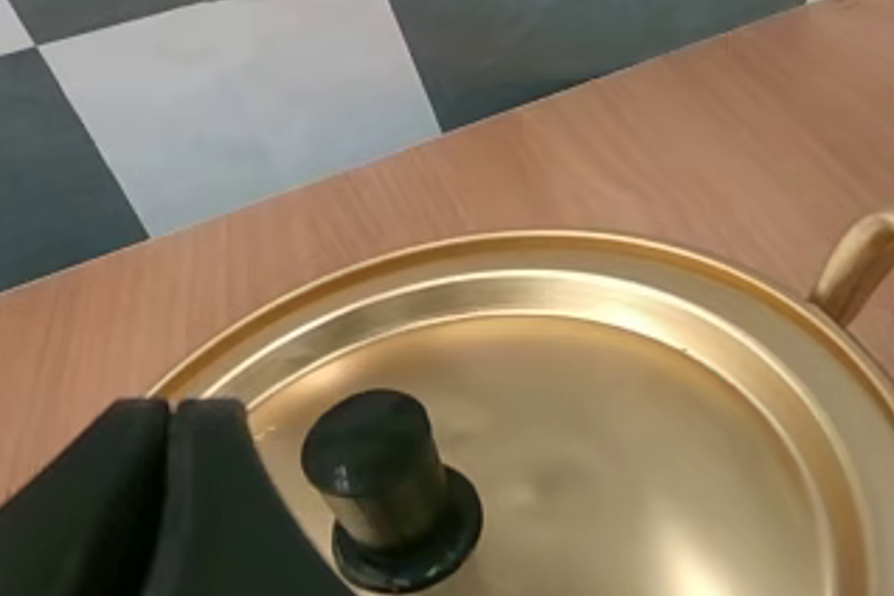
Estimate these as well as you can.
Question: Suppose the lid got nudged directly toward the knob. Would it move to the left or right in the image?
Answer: left

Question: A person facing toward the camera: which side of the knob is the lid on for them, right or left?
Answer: left

